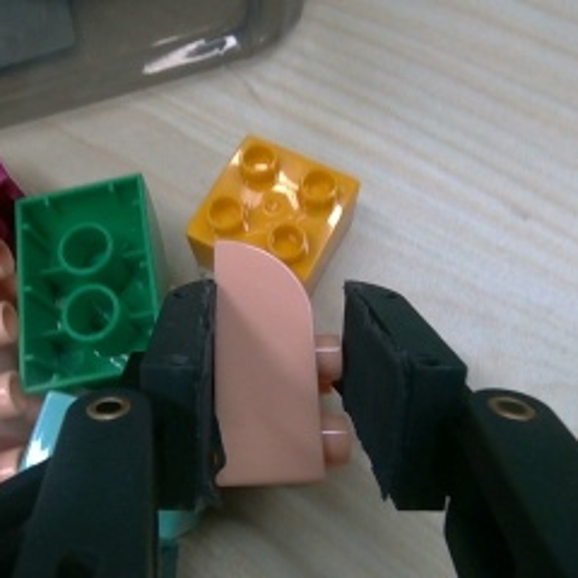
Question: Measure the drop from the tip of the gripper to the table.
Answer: 0.022 m

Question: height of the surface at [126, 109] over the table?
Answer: 0.000 m

